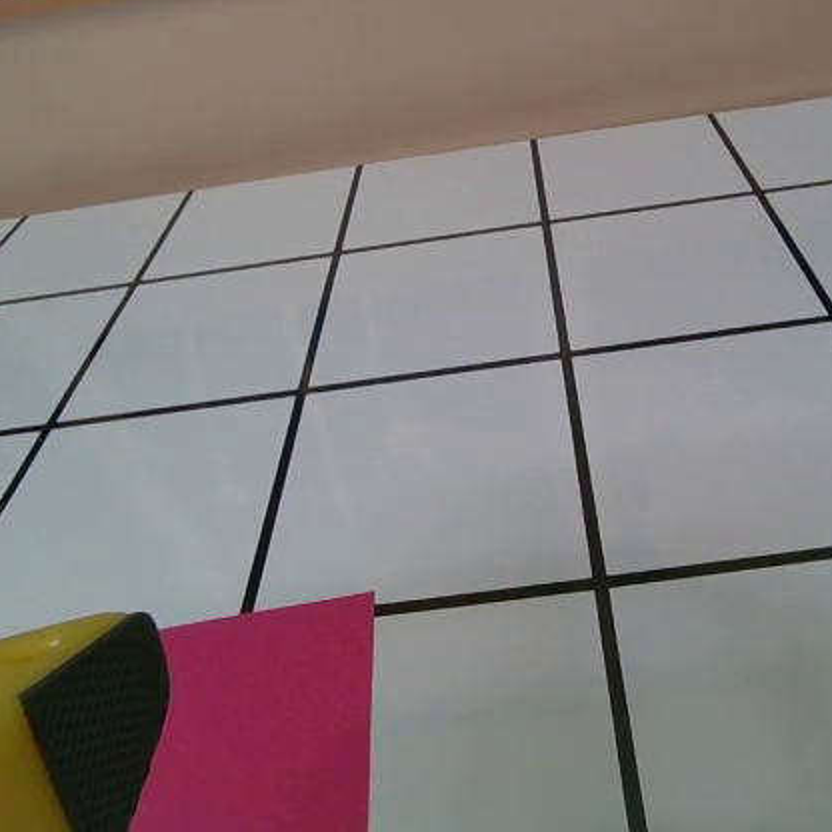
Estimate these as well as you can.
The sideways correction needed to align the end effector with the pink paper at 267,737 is 2.6 in to the left.
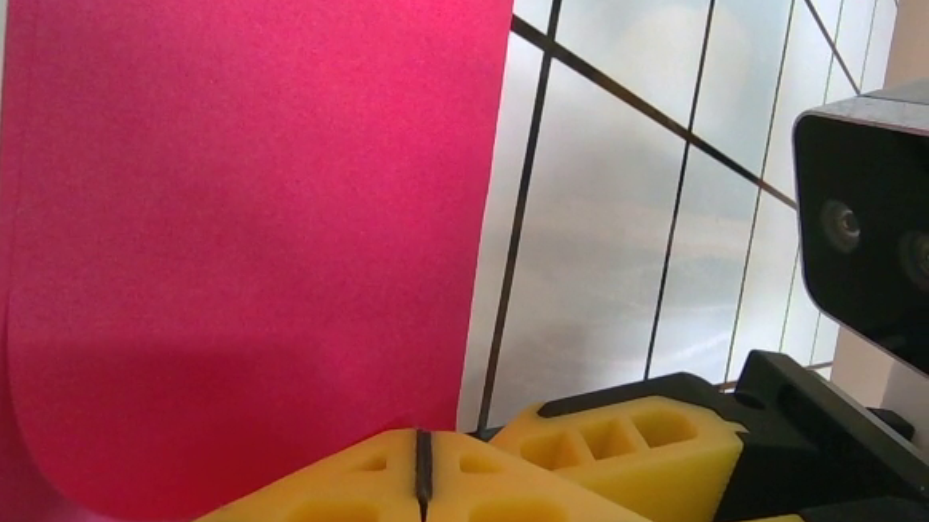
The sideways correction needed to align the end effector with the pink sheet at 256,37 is 1.0 in to the left.
